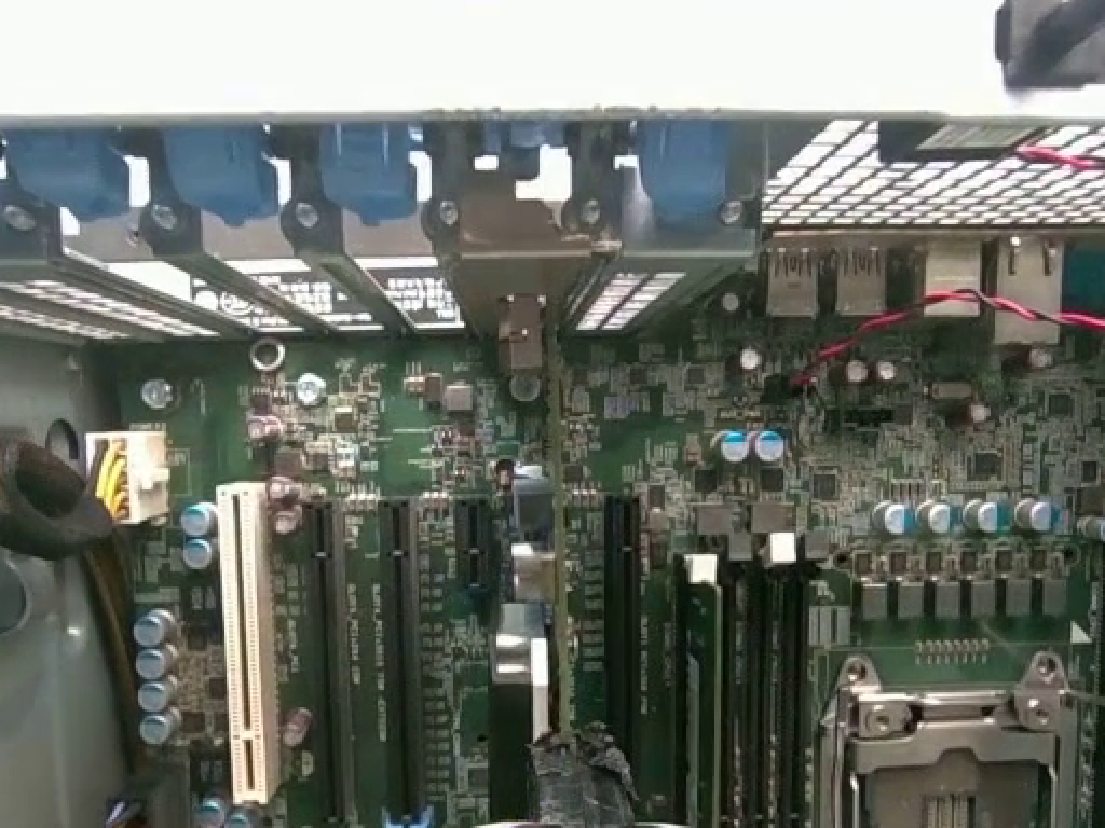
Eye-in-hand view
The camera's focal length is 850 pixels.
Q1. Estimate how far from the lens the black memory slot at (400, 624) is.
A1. 23.0cm

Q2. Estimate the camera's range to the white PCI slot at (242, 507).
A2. 22.0cm

